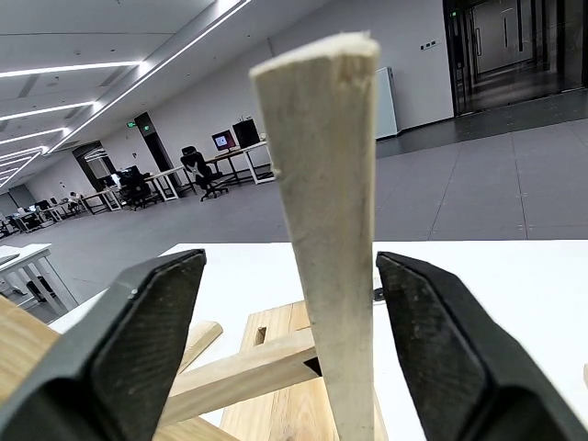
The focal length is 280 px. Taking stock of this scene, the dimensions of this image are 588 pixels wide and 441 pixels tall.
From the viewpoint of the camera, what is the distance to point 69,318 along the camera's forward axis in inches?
24.02

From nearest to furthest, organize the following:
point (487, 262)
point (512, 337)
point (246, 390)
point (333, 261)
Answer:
point (512, 337) < point (333, 261) < point (246, 390) < point (487, 262)

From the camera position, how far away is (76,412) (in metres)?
0.048

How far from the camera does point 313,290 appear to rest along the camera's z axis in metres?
0.087

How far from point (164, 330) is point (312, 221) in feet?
0.154

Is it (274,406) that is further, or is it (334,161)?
(274,406)

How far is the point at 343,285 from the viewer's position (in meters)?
0.085

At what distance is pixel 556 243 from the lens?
1.131 feet

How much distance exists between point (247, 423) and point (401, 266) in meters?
0.230

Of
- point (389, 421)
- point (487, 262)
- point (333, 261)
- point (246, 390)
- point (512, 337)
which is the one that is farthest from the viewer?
point (487, 262)

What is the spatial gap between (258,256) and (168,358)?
517 millimetres

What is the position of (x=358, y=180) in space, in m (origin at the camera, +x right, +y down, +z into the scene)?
(0.016, -0.014, 0.069)

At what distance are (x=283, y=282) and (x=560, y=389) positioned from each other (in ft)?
1.129

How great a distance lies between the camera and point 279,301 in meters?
0.424

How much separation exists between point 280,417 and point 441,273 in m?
0.221

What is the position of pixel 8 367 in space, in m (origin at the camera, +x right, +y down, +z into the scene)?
(-0.120, 0.055, 0.115)

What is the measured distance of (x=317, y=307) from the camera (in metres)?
0.090

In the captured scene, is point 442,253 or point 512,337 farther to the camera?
point 442,253

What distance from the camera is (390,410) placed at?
9.16 inches

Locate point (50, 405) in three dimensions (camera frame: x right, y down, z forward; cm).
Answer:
(-3.7, 2.6, 4.2)

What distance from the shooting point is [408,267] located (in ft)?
0.252

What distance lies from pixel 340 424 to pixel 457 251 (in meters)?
0.344

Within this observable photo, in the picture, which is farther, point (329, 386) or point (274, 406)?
point (274, 406)
